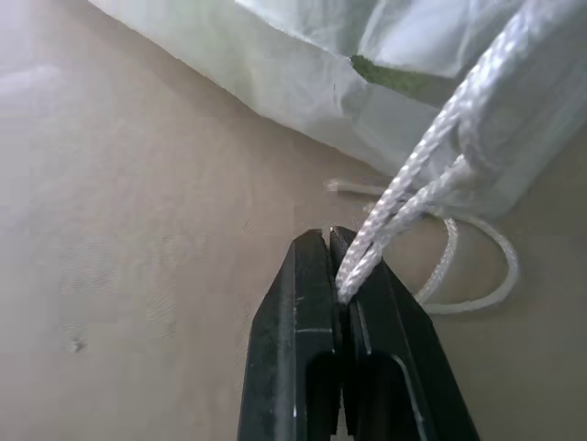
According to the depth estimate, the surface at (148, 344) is 9.9 centimeters from the camera.
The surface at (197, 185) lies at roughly 12.8 centimeters from the camera.
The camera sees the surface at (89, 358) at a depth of 9.7 centimeters.
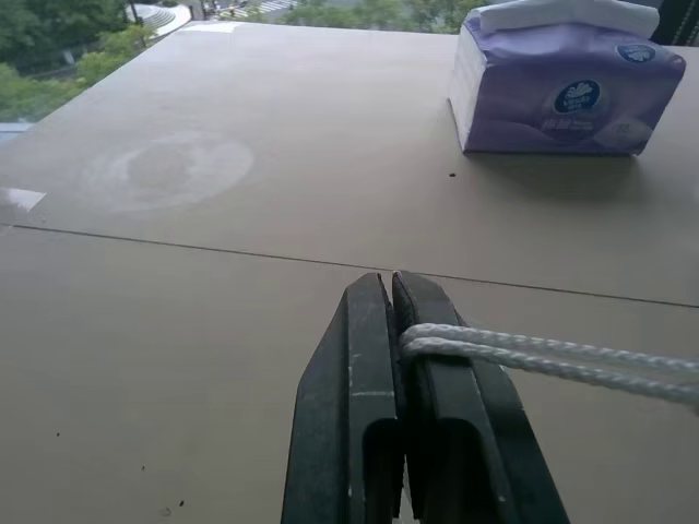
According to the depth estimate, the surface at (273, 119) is 35.7 centimeters from the camera.
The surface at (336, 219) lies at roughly 25.0 centimeters from the camera.
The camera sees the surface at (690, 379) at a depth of 6.6 centimeters.
